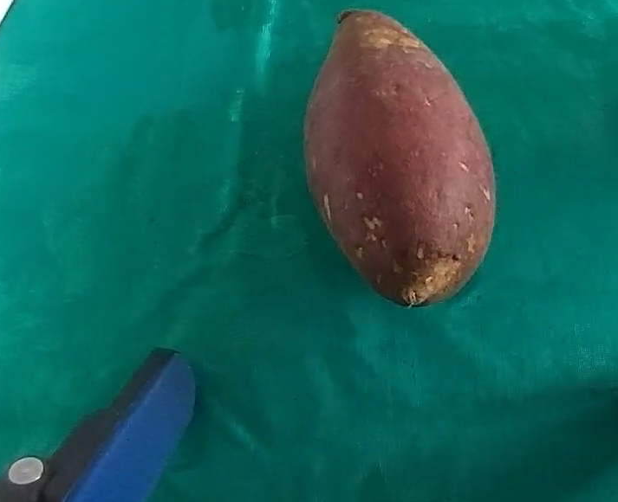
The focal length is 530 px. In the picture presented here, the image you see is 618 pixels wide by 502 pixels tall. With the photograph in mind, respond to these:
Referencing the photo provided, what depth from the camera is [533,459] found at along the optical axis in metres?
0.098

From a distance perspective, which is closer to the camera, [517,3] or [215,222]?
[215,222]

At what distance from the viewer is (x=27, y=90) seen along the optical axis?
7.29 inches

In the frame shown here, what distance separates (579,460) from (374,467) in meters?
0.043

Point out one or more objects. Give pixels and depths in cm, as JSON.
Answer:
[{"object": "sweet potato", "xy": [398, 160], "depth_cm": 9.4}]

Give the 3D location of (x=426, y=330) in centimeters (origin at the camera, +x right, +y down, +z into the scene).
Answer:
(2.6, 1.8, 11.6)

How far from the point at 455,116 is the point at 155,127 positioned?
98 mm

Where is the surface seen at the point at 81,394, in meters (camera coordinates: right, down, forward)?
(-0.058, 0.036, 0.124)

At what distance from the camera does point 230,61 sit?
168 millimetres

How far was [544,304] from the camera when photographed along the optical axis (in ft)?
0.371

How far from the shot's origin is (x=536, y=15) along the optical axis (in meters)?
0.157

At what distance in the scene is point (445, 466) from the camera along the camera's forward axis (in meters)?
0.102

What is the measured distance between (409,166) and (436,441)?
0.057 metres

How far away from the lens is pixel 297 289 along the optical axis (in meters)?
0.126

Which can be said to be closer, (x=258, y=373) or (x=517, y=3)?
(x=258, y=373)

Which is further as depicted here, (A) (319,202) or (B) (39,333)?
(B) (39,333)

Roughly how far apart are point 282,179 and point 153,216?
3.7 centimetres

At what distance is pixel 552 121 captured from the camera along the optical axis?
0.136 m
